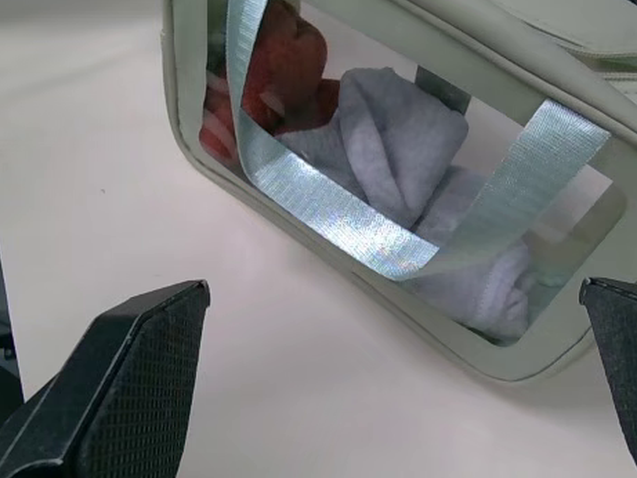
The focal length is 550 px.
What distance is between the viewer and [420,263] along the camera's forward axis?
0.762 feet

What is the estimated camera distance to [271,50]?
25.0 cm

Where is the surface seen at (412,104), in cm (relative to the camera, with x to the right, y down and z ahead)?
(4.7, -6.7, 27.6)

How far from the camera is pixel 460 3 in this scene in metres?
0.179

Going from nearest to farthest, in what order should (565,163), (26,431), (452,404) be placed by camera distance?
1. (26,431)
2. (565,163)
3. (452,404)

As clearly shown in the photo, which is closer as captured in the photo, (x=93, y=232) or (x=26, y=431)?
(x=26, y=431)

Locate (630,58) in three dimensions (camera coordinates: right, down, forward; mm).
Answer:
(117, -68, 202)

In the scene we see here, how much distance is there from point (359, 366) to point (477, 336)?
0.196 ft

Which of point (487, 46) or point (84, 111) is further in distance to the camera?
point (84, 111)

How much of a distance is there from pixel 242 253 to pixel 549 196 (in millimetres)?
168

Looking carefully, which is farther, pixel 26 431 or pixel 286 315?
pixel 286 315

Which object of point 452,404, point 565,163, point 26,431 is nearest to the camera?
point 26,431

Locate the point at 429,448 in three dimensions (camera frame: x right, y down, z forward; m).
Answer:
(0.053, 0.099, 0.251)

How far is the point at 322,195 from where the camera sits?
0.253m

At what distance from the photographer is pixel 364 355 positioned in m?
0.275

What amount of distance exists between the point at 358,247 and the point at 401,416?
8.5cm

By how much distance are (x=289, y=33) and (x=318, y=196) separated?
7.3 centimetres

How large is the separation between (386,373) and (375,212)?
0.084 meters

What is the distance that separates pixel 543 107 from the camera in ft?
0.577

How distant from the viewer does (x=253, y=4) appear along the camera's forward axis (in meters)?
0.217

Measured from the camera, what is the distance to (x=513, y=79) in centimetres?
18.0

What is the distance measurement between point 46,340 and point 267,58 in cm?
16.5

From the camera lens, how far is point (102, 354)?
0.228 feet
